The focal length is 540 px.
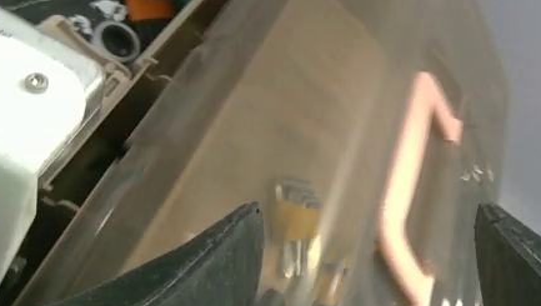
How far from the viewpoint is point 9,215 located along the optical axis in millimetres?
173

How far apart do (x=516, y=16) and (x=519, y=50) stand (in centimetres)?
4.7

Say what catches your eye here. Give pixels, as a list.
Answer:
- cream handle (409, 195)

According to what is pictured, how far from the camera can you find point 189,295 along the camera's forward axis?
0.09m

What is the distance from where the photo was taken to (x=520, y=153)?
2.291 ft

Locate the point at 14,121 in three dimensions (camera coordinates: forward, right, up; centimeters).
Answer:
(16.5, -6.9, 0.9)

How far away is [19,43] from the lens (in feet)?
0.57

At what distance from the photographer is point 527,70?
59.5 cm

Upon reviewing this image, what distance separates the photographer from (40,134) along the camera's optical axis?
0.17 meters

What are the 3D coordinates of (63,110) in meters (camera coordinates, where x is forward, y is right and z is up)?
(0.174, -0.060, 0.013)

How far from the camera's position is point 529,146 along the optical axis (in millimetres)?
685

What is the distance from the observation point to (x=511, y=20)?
0.56 m
